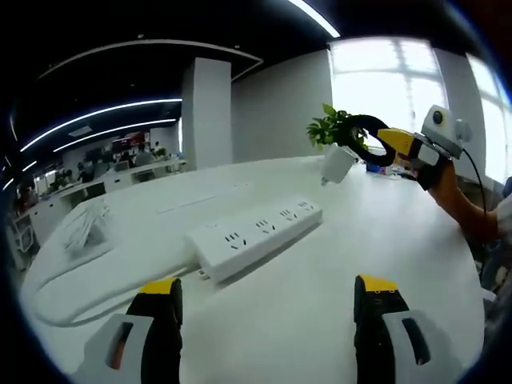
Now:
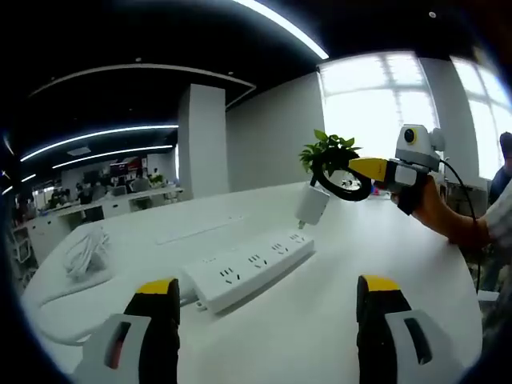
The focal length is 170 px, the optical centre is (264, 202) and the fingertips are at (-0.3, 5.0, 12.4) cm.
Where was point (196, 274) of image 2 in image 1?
[199, 240]
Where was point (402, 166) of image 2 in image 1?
[426, 146]
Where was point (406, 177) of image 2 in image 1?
[429, 156]
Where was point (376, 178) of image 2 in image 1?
[401, 150]
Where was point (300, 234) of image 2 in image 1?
[309, 202]
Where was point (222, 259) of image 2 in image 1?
[226, 224]
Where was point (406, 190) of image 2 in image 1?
[427, 168]
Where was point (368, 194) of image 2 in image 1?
[390, 163]
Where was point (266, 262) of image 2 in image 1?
[274, 227]
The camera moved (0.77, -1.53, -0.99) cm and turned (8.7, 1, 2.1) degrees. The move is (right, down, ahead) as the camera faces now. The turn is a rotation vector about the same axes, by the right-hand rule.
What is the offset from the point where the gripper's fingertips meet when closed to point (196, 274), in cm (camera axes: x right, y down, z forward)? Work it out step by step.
Same point in image 1: (199, 240)
Lens distortion: too large to triangulate
Estimated depth ≈ 17.3 cm
Right of the camera ≈ -7.9 cm
Down from the camera ≈ 8.4 cm
From the fingertips = (right, down, depth) - fingertips = (-7.9, 8.4, 17.3) - (-0.3, 5.0, 12.4) = (-7.6, 3.4, 4.9) cm
Is that point where the fingertips would close? no
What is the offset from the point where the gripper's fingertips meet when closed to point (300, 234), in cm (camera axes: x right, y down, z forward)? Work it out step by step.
Same point in image 1: (309, 202)
Lens distortion: small
Corrected for the turn = (309, 202) rotated by (-8.7, -1, -2.1) degrees = (307, 226)
Disparity in y = 226 - 234 = -8 px, too small to triangulate
Estimated depth ≈ 28.2 cm
Right of the camera ≈ 6.2 cm
Down from the camera ≈ 5.6 cm
From the fingertips = (right, down, depth) - fingertips = (6.2, 5.6, 28.2) - (-0.3, 5.0, 12.4) = (6.5, 0.6, 15.8) cm
Is that point where the fingertips would close? no
